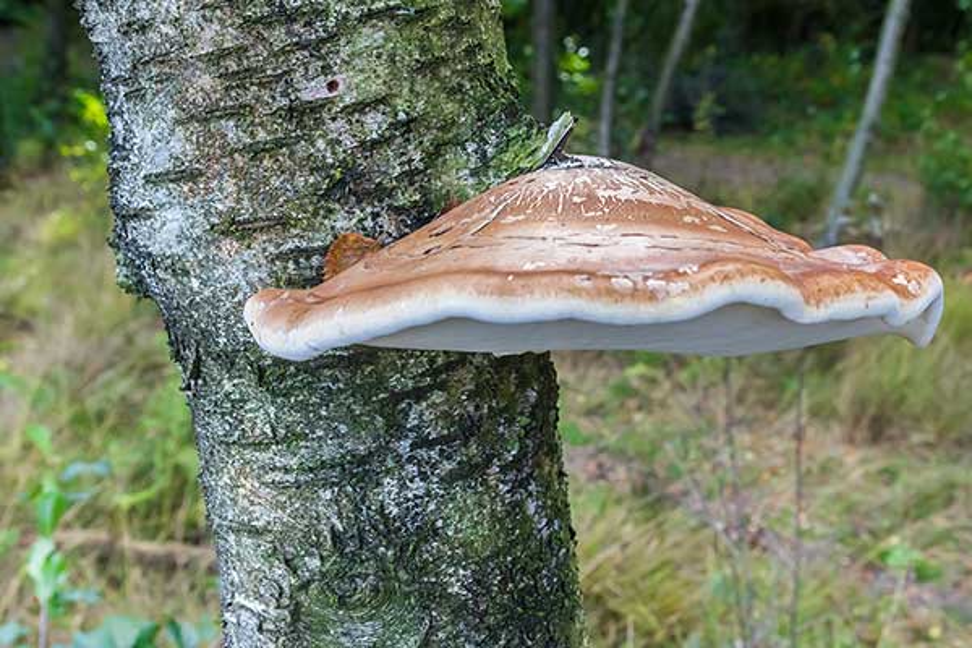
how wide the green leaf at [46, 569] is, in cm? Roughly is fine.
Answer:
3 cm
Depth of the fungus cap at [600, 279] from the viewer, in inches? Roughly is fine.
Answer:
17 in
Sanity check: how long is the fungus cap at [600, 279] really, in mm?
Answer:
237 mm
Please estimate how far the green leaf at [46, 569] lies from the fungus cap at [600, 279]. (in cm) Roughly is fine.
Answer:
67 cm
